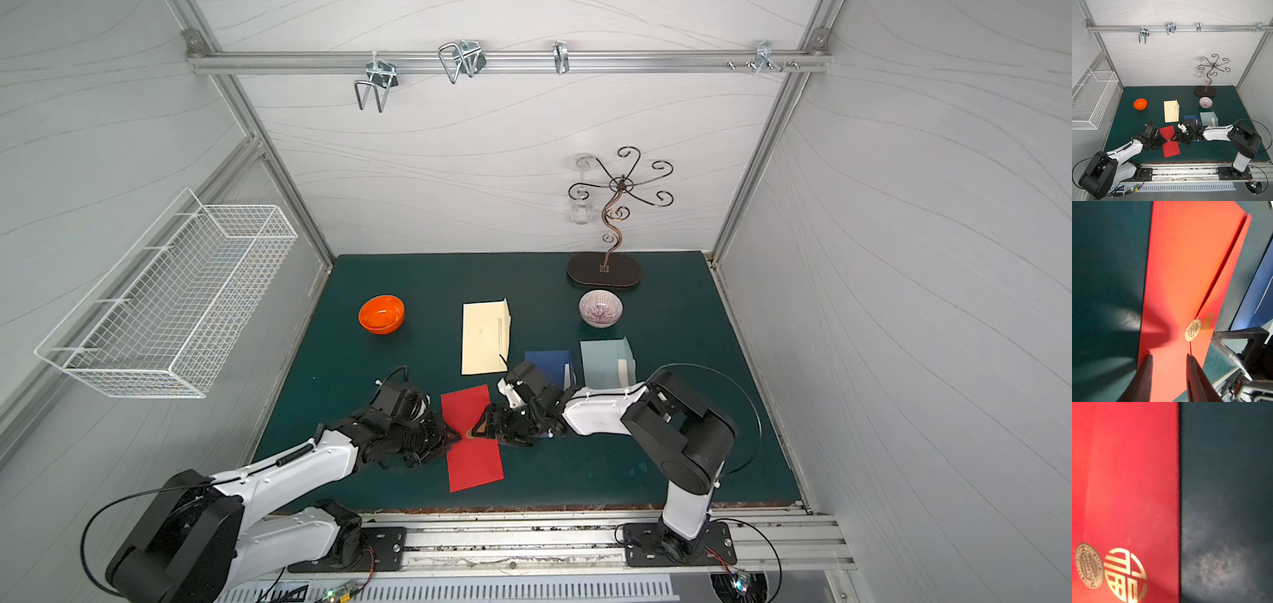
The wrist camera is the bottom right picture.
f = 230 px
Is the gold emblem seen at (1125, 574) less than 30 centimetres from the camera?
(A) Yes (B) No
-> (A) Yes
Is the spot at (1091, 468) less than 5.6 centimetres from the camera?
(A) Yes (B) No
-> (B) No
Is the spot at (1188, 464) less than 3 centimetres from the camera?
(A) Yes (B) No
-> (B) No
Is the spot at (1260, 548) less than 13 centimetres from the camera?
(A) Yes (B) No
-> (A) Yes
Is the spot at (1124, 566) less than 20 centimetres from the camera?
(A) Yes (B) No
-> (A) Yes
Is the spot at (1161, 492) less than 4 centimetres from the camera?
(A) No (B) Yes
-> (A) No
